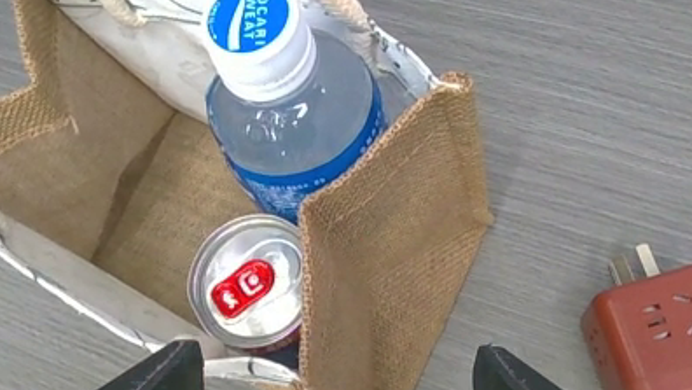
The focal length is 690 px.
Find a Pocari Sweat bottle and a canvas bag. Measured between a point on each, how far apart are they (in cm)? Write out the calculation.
Pocari Sweat bottle: at (294, 100), depth ≈ 21.1 cm
Canvas bag: at (88, 177), depth ≈ 34.6 cm
Gap across the image ≈ 11.6 cm
Depth gap = 34.6 - 21.1 = 13.5 cm
Straight-line distance = sqrt(gap across the image^2 + depth gap^2) = sqrt(11.6^2 + 13.5^2) = 17.8 cm
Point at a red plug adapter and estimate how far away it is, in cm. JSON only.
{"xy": [666, 336], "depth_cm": 29.3}
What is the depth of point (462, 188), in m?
0.311
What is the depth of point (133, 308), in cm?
31.6
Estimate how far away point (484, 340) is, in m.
0.362
